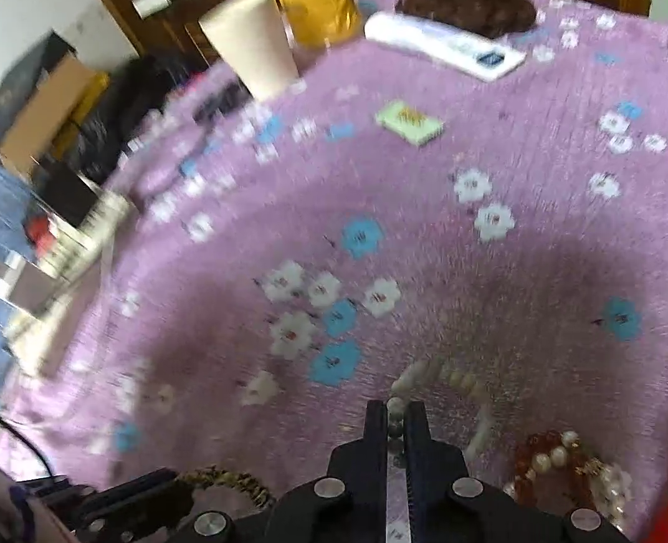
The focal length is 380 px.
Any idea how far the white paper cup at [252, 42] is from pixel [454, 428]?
about 33.8 cm
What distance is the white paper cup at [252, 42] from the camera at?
about 29.6 cm
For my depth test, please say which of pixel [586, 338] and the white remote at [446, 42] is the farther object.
the white remote at [446, 42]
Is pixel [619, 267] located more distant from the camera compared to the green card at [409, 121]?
no
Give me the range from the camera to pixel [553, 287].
about 16.8 cm
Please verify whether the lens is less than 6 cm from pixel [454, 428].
no
